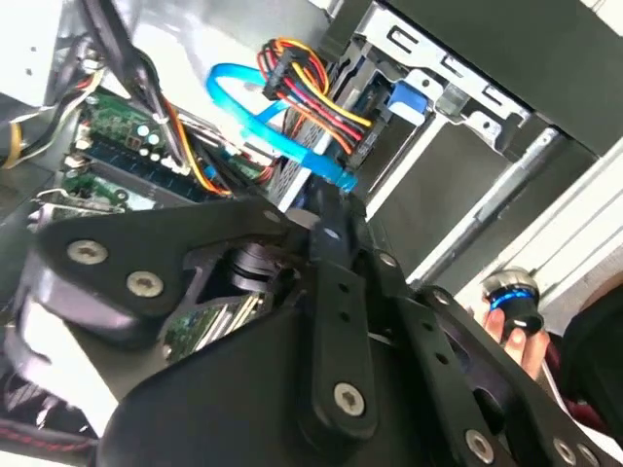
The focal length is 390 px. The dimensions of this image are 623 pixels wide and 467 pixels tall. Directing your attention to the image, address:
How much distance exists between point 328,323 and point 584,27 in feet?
0.48

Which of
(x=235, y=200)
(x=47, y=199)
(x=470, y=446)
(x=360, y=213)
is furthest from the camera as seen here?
(x=47, y=199)

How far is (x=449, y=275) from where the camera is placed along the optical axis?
0.20 meters

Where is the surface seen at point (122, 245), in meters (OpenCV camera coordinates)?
(-0.036, 0.003, 0.074)

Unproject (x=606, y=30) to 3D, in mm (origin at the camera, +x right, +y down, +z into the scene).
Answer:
(109, -74, 141)

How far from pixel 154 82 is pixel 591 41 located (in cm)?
22.5

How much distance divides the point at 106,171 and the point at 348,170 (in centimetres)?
22.1

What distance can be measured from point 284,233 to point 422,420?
6.1cm

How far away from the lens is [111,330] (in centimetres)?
6.4

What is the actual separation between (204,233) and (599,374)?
0.60 metres

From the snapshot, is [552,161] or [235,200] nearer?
[235,200]

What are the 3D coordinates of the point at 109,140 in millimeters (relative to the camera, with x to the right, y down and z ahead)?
(-166, -76, 318)

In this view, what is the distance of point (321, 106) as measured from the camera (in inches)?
6.74

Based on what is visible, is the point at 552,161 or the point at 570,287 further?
the point at 570,287

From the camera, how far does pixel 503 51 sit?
5.62 inches

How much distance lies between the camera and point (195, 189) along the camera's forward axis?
1.077ft

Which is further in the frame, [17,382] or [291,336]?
[17,382]

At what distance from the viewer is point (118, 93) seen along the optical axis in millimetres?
306

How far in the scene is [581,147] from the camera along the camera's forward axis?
0.17 meters

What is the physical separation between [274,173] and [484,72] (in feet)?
0.53

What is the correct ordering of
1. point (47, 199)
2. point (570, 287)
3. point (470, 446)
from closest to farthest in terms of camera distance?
point (470, 446) < point (47, 199) < point (570, 287)

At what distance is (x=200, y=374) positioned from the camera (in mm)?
63

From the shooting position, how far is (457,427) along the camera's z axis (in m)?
0.07
